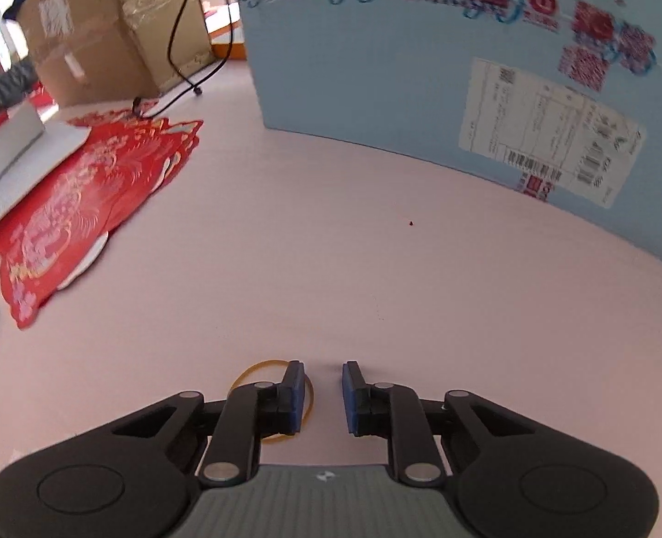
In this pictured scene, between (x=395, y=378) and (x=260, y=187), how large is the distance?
0.575 ft

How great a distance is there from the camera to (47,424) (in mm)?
156

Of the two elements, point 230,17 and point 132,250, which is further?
point 230,17

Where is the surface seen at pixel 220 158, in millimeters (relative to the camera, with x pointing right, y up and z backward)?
(-99, 101, -292)

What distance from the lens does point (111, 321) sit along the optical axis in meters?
0.20

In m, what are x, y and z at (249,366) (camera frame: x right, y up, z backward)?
(-0.044, -0.052, -0.177)

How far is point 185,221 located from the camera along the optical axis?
0.25m

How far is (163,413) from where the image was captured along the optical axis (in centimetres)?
7.6

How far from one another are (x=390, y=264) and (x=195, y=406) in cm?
15.2

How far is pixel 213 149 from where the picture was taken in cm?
30.2

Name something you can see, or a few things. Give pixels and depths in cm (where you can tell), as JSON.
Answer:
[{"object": "yellow rubber band", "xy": [248, 371]}, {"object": "pink table", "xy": [368, 284], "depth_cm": 20.2}, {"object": "brown cardboard box", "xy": [106, 31], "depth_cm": 31.8}]

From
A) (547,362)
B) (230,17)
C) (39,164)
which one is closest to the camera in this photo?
(547,362)

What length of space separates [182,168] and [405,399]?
287 mm

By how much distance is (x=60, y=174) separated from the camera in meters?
0.32

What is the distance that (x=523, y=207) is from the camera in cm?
22.7

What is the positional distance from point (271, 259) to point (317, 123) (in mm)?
138

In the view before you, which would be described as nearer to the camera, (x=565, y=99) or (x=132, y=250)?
(x=565, y=99)

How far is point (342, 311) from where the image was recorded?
0.633 ft
